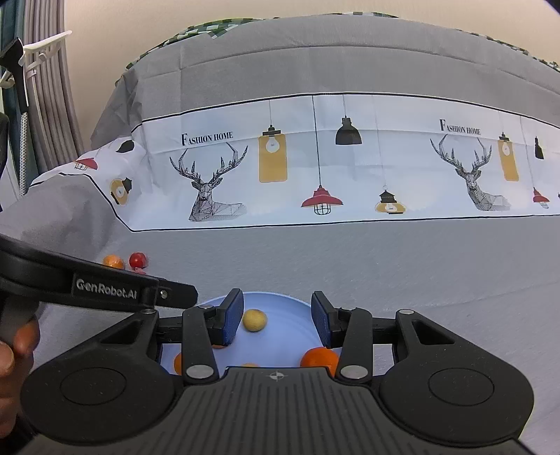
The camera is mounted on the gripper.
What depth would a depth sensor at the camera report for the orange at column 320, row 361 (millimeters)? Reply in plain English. Relative to the camera, the orange at column 320, row 361 sits at a depth of 207 mm.
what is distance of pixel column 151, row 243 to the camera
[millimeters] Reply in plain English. The depth at pixel column 151, row 243 is 463 mm.
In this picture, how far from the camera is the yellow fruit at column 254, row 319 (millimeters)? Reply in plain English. From the lens, the yellow fruit at column 254, row 319 is about 268 mm away.
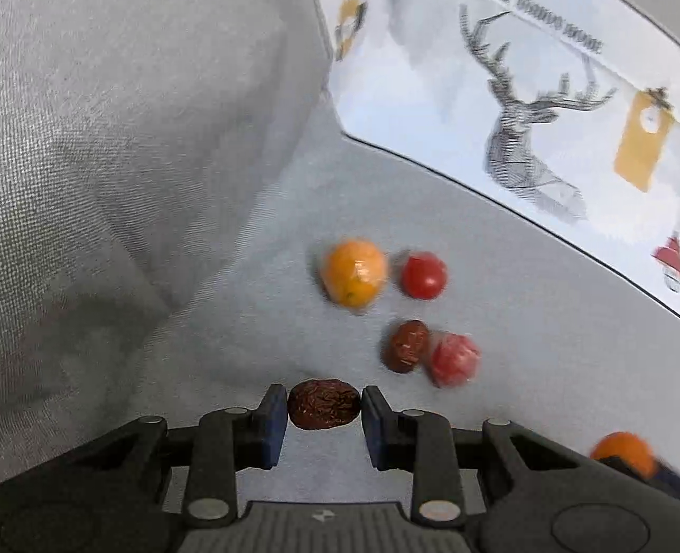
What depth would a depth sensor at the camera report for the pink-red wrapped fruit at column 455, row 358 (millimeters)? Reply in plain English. Relative to the camera, the pink-red wrapped fruit at column 455, row 358 sits at a depth of 214 mm.
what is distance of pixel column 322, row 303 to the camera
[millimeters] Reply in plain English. The depth at pixel column 322, row 303 is 239 mm.
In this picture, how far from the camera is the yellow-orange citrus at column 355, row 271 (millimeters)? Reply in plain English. From the lens, the yellow-orange citrus at column 355, row 271 is about 220 mm away.
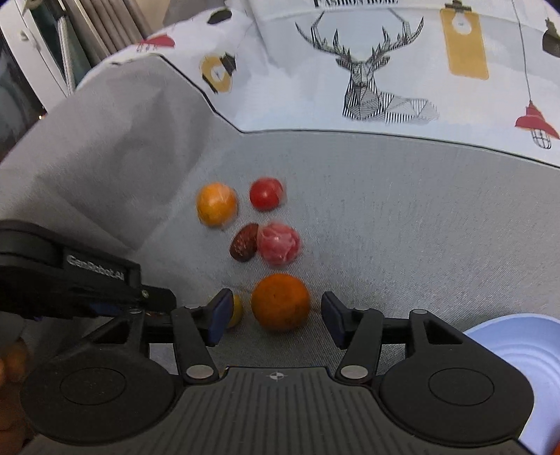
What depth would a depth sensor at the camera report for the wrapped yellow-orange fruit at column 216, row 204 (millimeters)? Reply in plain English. Relative to the camera, the wrapped yellow-orange fruit at column 216, row 204 sits at a depth of 223 mm.
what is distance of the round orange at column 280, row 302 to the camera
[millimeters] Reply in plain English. The depth at the round orange at column 280, row 302 is 154 mm.
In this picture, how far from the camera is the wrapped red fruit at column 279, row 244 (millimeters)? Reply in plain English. From the lens, the wrapped red fruit at column 279, row 244 is about 185 mm away.
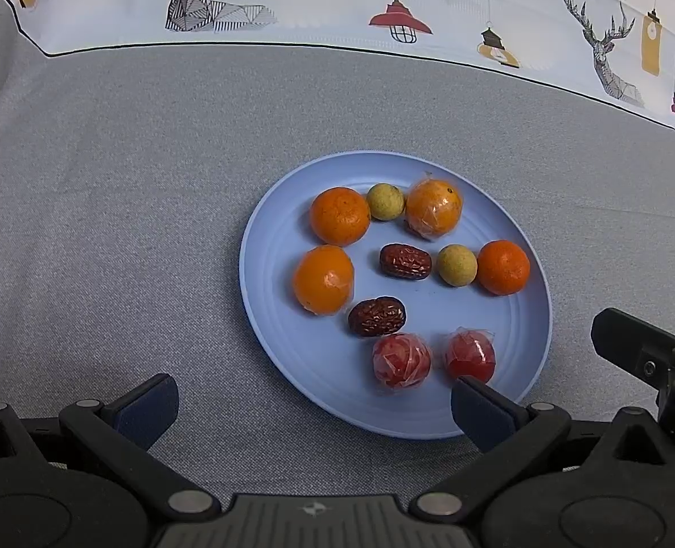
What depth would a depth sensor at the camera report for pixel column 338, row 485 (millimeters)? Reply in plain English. Relative to the camera, pixel column 338, row 485 sits at a depth of 198 mm.
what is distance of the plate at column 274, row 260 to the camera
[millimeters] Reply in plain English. The depth at the plate at column 274, row 260 is 253 mm.
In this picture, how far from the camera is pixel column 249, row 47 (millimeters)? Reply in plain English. From the lens, pixel column 249, row 47 is about 383 mm away.
